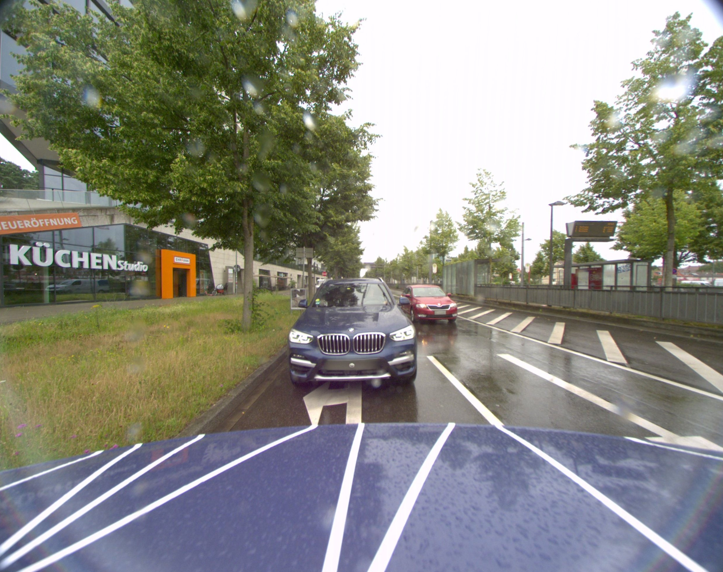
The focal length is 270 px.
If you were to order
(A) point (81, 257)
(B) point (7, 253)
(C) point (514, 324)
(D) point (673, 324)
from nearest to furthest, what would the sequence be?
(D) point (673, 324), (C) point (514, 324), (B) point (7, 253), (A) point (81, 257)

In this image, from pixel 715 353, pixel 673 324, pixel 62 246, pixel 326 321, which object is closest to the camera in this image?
pixel 326 321

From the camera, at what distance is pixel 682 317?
22.0 feet

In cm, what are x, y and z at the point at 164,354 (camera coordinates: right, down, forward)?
(-385, 133, 519)

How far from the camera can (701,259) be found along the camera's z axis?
2551 centimetres

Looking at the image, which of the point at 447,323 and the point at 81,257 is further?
the point at 81,257

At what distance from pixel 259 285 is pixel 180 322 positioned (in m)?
35.6

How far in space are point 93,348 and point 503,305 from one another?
16.4m

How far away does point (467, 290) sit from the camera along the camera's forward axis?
20.0m

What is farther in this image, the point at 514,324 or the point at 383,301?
the point at 514,324

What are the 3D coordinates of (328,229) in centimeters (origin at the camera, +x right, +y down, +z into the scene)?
(-205, -350, 1670)

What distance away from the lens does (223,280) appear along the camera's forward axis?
104 ft

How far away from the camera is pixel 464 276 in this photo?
20.8m

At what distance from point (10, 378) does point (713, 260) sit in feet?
148

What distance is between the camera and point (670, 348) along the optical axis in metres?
6.33

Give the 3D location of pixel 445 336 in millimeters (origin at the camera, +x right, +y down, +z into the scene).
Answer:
(2524, 1547, 8061)

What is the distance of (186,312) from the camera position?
442 inches

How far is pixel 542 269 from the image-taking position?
1829 inches

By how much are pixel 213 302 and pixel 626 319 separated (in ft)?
62.9

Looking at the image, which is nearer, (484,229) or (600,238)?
(600,238)

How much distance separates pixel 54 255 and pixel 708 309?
85.1 feet

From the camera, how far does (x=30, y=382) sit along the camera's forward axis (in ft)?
12.3

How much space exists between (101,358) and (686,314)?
13.1 metres
